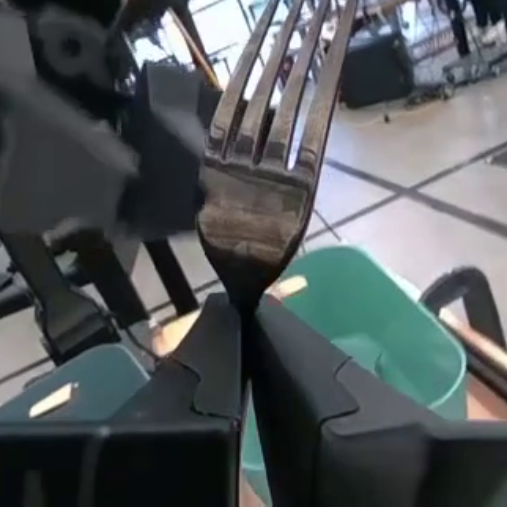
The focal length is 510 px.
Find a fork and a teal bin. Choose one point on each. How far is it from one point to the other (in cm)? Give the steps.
Fork: at (255, 213), depth ≈ 9.5 cm
Teal bin: at (353, 303), depth ≈ 56.3 cm
Gap in the image plane ≈ 18.1 cm
Depth gap = 56.3 - 9.5 = 46.8 cm
Total distance = √(gap in the image plane² + depth gap²) = √(18.1² + 46.8²) = 50.2 cm
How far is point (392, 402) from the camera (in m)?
0.063
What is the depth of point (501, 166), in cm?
263.8
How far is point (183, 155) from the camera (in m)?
0.133
